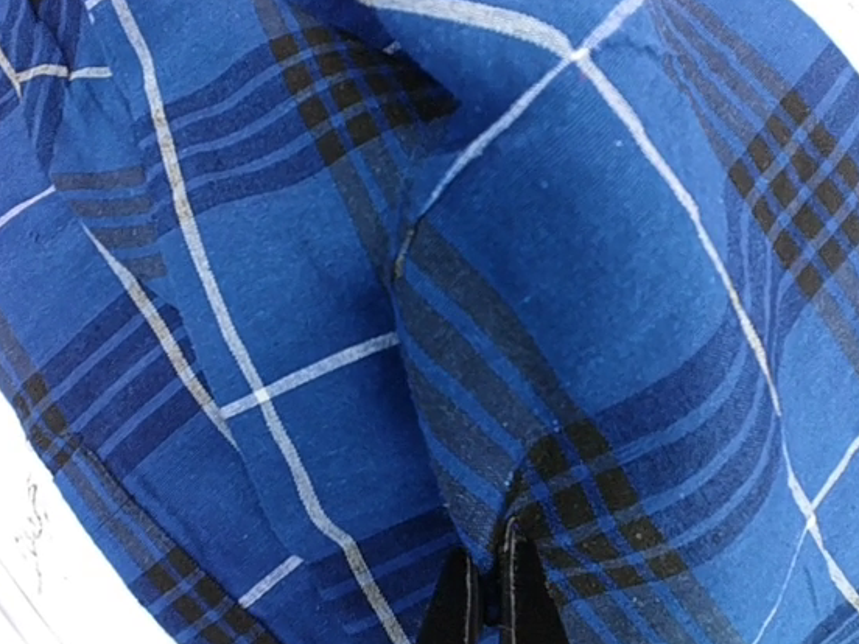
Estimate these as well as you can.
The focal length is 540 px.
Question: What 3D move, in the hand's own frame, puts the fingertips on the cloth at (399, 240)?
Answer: left: 15 mm, up: 50 mm, forward: 45 mm

